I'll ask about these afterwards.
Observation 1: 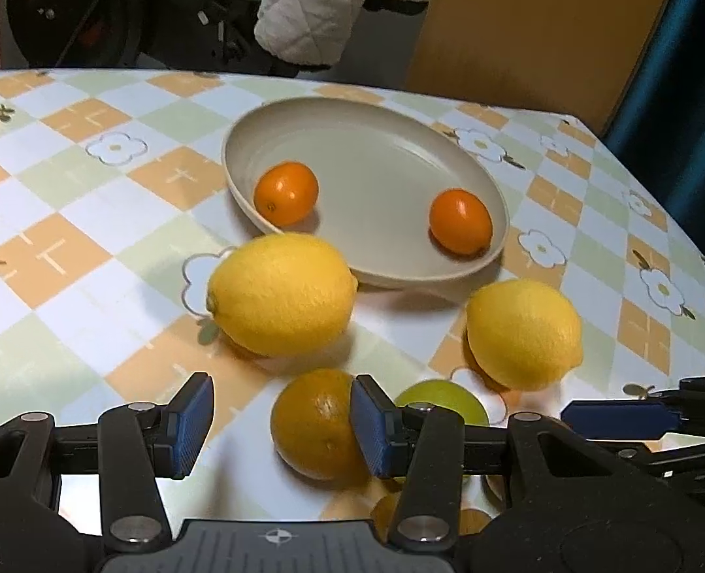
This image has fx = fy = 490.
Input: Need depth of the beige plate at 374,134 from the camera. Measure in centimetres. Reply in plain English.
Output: The beige plate at 374,134 sits about 38.3 centimeters away.
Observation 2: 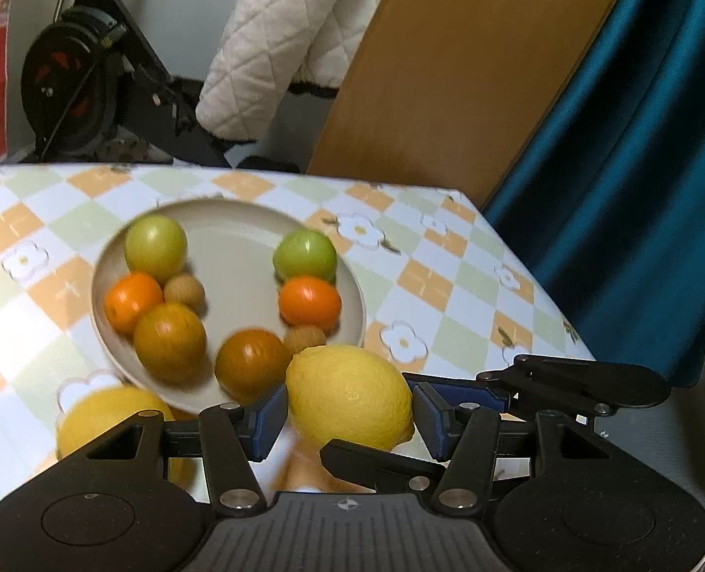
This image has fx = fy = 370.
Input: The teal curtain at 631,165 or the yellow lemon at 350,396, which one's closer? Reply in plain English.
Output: That's the yellow lemon.
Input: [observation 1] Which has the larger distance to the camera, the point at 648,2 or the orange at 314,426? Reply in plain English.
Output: It would be the point at 648,2.
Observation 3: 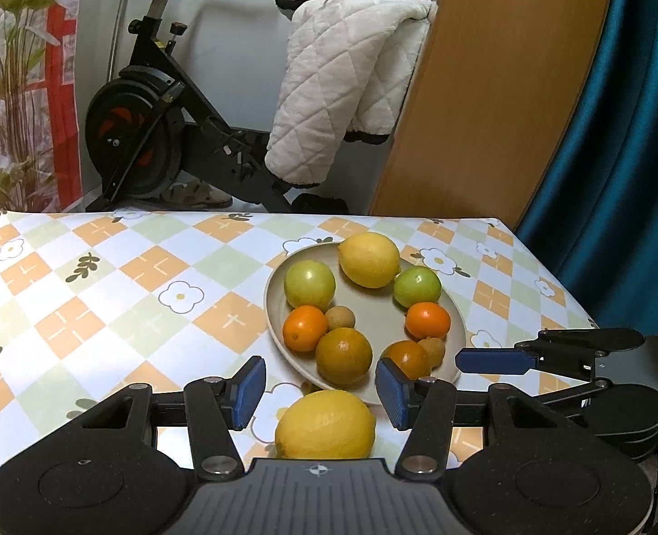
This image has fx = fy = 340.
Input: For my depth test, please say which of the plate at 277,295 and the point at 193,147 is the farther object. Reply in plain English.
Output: The more distant is the point at 193,147.
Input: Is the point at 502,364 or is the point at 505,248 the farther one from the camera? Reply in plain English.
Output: That would be the point at 505,248.
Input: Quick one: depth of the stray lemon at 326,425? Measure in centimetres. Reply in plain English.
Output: Estimated at 18.7 centimeters.
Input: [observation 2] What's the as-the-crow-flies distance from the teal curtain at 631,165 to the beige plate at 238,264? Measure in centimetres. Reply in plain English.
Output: That's roughly 54.5 centimeters.
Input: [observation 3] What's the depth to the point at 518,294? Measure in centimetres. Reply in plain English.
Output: The point at 518,294 sits about 43.6 centimeters away.
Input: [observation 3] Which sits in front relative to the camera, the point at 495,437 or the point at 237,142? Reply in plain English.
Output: The point at 495,437 is nearer.
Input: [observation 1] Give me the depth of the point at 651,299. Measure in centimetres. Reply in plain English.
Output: It's about 35.9 centimeters away.
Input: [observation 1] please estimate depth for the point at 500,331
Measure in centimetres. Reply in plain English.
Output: 23.0 centimeters, roughly.
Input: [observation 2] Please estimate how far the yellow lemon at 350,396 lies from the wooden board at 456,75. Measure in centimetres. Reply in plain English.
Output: About 52.7 centimeters, straight-line.
